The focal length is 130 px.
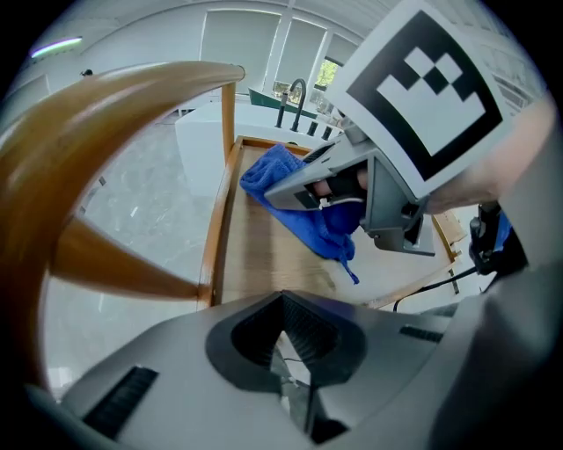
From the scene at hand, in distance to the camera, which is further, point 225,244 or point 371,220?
point 225,244

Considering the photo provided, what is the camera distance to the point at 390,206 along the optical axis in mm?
69

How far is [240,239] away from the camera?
140 millimetres

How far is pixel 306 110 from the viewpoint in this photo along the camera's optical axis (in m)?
1.822

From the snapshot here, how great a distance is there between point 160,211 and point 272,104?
2.004 meters

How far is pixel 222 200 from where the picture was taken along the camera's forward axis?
0.465ft

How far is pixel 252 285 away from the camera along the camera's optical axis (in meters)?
0.120

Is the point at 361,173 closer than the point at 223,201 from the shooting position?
Yes

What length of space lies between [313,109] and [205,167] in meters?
3.676

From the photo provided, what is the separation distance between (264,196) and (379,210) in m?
0.115

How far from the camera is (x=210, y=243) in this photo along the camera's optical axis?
11.6 cm

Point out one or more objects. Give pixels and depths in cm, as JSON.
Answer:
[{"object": "blue cloth", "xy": [304, 226], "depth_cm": 14.5}]

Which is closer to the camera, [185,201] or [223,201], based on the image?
[223,201]

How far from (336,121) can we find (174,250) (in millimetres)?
3709

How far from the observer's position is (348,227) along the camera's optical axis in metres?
0.129

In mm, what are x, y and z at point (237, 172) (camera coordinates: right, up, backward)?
(-66, 81, -190)

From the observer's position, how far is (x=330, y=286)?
0.138 meters

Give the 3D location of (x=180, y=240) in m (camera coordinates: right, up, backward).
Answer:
(-0.627, -0.092, -0.715)
